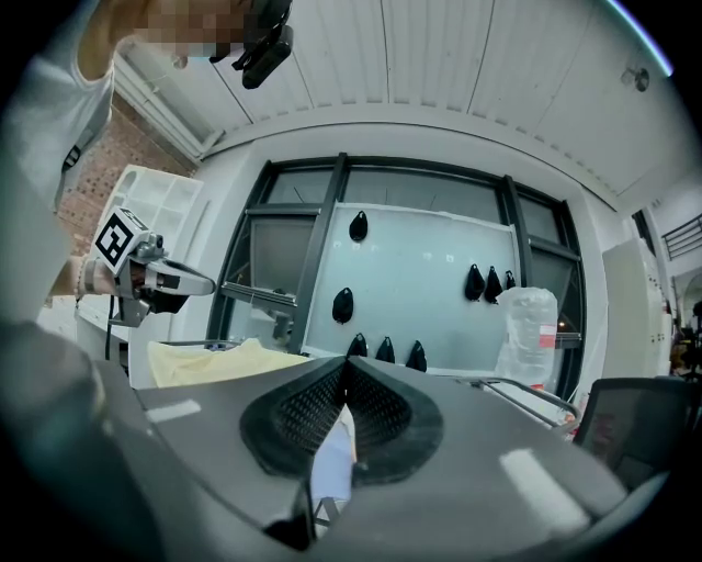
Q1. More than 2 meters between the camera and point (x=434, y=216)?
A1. No

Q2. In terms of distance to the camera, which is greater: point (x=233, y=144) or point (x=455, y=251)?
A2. Point (x=233, y=144)

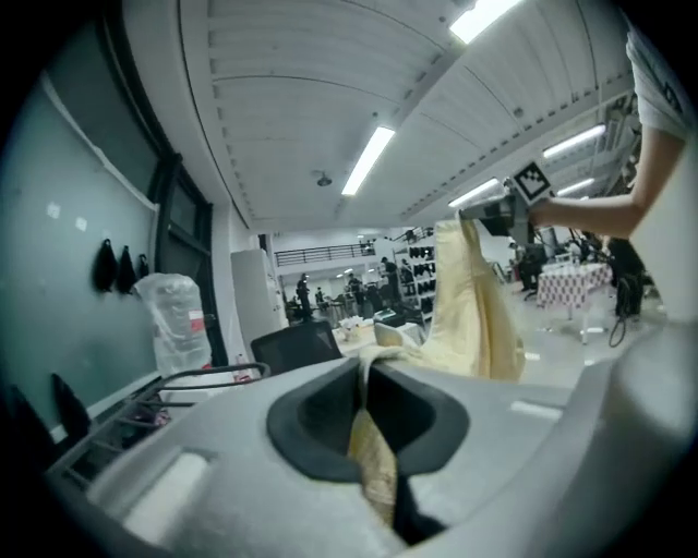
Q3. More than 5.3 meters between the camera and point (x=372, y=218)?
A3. No

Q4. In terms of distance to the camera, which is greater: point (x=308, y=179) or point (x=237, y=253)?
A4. Point (x=308, y=179)

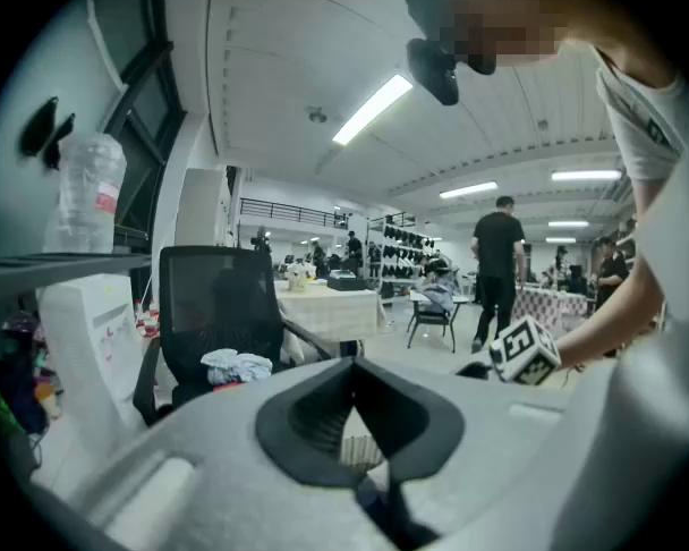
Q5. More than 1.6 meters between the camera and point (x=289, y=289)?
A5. No

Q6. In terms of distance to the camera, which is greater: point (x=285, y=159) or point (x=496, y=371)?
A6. Point (x=285, y=159)

